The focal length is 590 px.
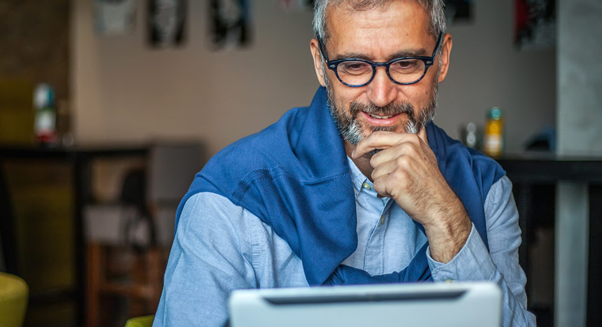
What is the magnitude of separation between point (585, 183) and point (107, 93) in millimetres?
4051

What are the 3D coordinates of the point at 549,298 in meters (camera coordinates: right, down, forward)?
(1.33, 0.72, 3.17)

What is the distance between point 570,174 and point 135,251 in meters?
2.42

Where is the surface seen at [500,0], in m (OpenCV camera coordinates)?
(1.27, -1.04, 3.77)

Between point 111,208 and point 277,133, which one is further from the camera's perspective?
point 111,208

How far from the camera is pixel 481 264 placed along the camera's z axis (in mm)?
1053

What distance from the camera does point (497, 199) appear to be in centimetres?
127

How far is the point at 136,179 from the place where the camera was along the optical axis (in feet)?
12.0

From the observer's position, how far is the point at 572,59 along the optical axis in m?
2.30

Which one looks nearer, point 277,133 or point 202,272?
point 202,272

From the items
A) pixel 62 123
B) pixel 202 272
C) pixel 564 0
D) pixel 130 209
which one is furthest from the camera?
pixel 62 123

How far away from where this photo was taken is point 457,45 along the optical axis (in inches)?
153

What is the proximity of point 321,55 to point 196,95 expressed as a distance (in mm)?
3702

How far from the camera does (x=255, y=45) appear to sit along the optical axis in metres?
4.58

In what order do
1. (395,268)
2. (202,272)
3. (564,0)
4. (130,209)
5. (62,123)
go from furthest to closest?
(62,123)
(130,209)
(564,0)
(395,268)
(202,272)

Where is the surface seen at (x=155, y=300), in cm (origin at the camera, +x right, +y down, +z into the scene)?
(-83, 78, 336)

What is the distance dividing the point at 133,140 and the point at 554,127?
3.35 m

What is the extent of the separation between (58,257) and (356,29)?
3031 millimetres

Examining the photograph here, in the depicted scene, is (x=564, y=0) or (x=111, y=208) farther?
(x=111, y=208)

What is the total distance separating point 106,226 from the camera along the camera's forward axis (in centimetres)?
339

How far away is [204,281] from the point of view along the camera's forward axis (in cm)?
100

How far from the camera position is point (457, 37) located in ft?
12.7

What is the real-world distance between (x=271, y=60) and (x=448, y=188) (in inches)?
142
